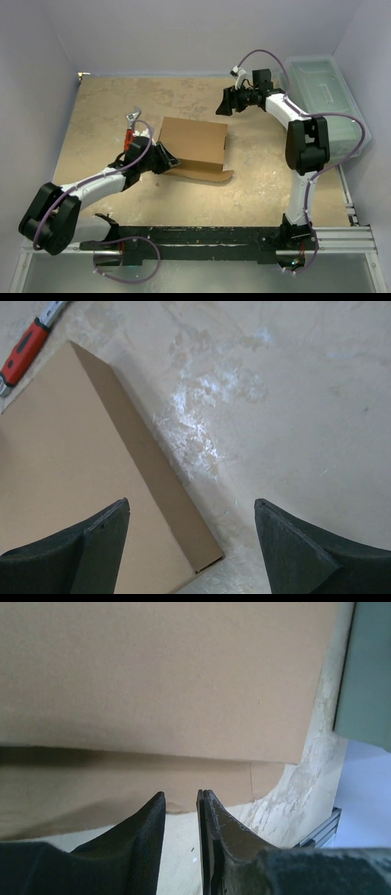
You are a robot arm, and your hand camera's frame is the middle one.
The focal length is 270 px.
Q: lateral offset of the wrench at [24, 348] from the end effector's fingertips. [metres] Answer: Left: 0.247 m
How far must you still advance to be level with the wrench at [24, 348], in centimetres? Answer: 28.9 cm
